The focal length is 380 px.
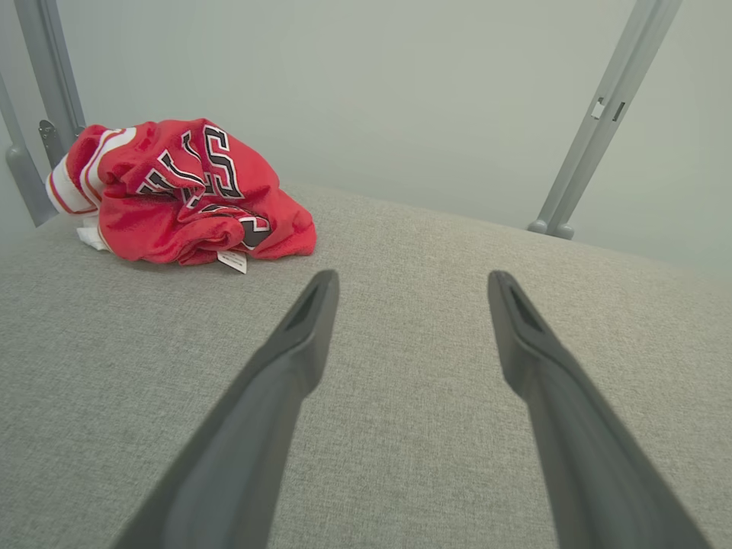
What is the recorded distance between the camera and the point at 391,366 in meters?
0.253

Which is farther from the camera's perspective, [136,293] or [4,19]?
[4,19]

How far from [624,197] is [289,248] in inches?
26.78

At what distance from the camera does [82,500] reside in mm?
184

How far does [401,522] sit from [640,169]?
0.738 m

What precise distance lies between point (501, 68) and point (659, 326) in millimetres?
461

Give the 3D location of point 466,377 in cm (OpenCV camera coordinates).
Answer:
(6.8, 7.1, 25.1)

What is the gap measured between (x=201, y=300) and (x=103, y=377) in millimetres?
75

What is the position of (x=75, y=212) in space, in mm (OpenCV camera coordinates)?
(-224, -48, 299)

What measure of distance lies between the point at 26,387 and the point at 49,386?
0.040 ft

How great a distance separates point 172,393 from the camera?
22.6cm

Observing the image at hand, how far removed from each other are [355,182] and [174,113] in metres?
0.348

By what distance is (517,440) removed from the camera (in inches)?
8.76

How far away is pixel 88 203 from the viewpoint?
293mm

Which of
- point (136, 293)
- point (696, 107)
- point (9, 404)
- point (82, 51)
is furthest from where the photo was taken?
point (82, 51)

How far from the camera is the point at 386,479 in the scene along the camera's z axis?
0.202 metres

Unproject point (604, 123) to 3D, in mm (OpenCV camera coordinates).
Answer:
(414, -263, 600)

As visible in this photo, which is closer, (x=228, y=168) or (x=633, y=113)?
(x=228, y=168)

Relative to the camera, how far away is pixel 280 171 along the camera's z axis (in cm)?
73.5

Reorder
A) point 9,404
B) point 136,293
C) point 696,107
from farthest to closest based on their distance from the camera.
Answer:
point 696,107 → point 136,293 → point 9,404

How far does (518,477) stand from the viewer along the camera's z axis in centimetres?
20.8

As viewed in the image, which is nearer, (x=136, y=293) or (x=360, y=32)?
(x=136, y=293)

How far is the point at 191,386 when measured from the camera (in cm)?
23.0
